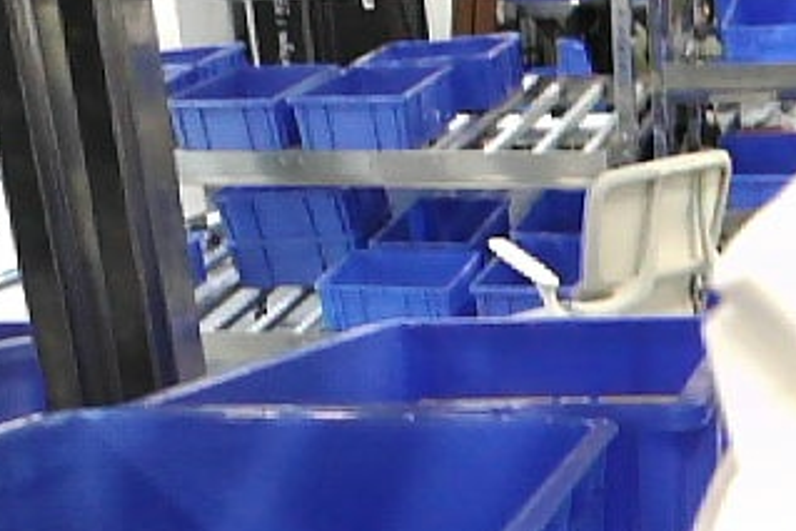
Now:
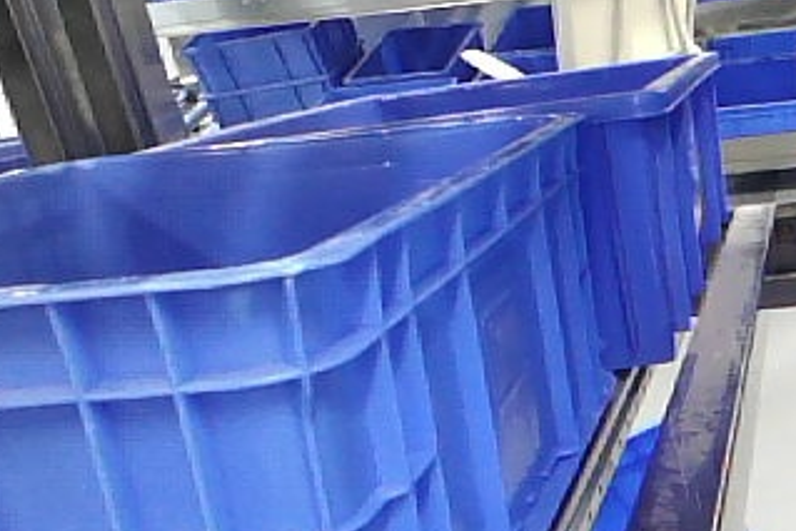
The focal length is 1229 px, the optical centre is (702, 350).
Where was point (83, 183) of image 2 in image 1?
[86, 436]
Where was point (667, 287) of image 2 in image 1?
out of view
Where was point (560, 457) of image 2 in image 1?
out of view
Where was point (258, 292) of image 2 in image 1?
out of view
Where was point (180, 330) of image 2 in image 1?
out of view
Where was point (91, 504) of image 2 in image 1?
out of view
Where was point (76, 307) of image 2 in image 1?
out of view
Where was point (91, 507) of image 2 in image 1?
out of view
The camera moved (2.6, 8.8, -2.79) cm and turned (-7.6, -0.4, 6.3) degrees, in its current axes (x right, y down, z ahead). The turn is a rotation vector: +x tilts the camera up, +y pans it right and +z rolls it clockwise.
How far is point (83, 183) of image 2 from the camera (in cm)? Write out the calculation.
Match in image 1: (86, 436)
Lens distortion: small
With the camera's turn undone = (86, 436) rotated by (7.6, 0.4, -6.3) degrees = (103, 339)
Parallax in y = 339 - 183 = 156 px
Pixels from centre = 339 - 350 = -11 px
Depth = (focal length · move down - pixels from centre · move ahead) / parallax = (1229 · 8.8 - (-11) · (-2.79)) / 156 = (10815.2 - 30.69) / 156 = 10784.51 / 156 = 69.1 cm
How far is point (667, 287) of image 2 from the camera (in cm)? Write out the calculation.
Match in image 1: out of view, so can't triangulate
Estimated depth ≈ 75.2 cm
